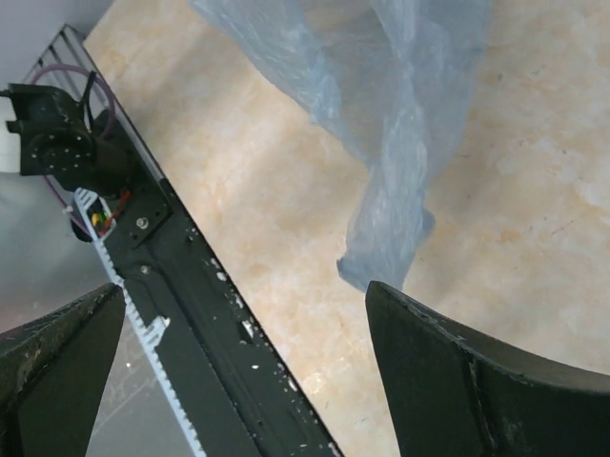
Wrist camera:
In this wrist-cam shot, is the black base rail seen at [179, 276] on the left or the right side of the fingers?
left
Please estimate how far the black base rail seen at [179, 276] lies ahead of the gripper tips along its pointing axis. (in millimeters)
170
